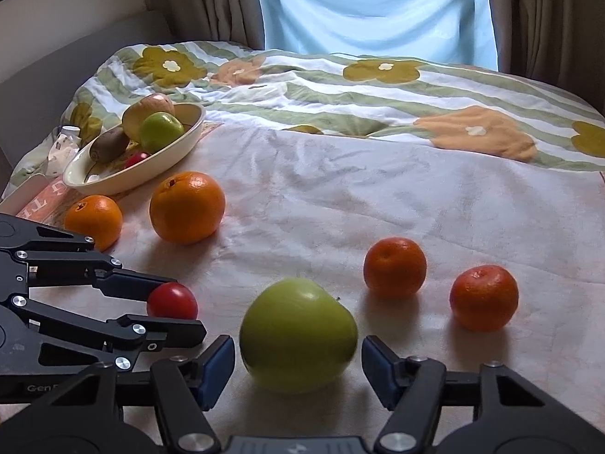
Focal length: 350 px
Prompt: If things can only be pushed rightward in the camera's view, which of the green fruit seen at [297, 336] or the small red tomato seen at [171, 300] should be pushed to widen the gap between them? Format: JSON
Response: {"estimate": "the green fruit"}

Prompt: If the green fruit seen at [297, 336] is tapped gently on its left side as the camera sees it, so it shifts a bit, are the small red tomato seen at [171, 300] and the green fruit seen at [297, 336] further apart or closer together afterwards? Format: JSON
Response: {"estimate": "further apart"}

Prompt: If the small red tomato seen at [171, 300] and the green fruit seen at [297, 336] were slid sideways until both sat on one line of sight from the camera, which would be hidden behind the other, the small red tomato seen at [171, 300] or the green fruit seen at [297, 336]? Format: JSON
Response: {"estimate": "the small red tomato"}

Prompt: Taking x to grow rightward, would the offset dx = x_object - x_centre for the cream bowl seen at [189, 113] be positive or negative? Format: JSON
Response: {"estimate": "negative"}

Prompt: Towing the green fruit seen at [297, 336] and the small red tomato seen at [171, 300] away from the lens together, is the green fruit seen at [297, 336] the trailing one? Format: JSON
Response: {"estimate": "yes"}

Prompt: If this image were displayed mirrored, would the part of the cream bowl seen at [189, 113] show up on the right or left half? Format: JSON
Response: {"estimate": "right"}

